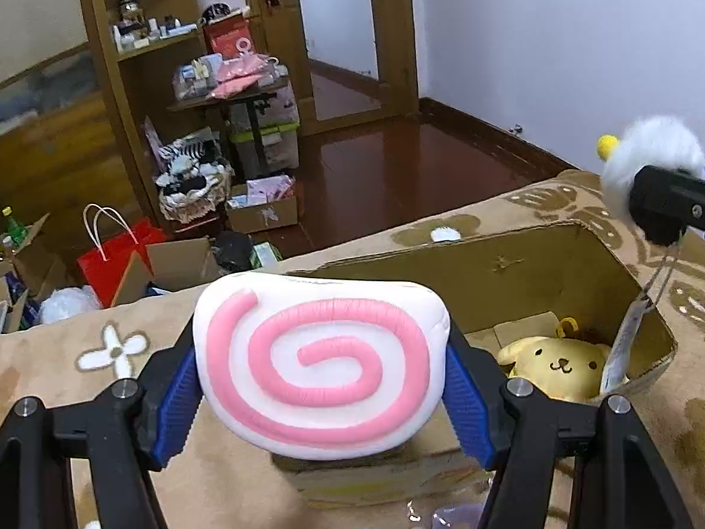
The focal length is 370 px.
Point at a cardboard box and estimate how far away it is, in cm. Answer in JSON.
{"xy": [255, 219], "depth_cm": 121.0}
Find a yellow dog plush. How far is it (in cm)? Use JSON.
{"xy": [565, 369], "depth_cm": 19.8}
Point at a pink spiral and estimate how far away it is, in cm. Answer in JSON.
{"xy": [334, 309], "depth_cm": 9.3}
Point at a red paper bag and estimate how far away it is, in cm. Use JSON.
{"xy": [104, 264], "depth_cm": 73.5}
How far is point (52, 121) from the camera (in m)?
1.026
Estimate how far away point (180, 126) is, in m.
1.350
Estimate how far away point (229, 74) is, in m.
1.029
